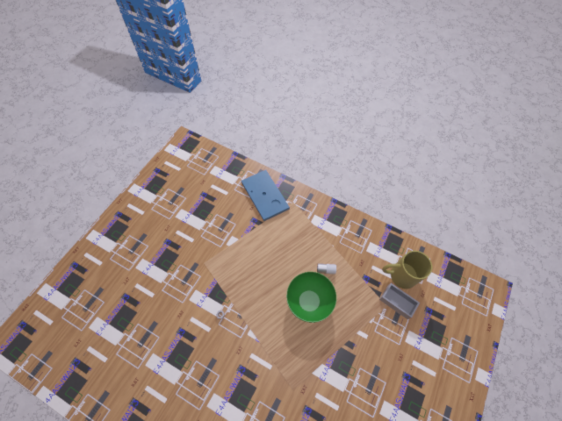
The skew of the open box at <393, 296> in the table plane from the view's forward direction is 55 deg.
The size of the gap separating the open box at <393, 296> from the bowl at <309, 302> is 5.0 in.
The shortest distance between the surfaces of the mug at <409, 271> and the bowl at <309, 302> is 5.6 in.
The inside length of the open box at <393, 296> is 3.1 in.
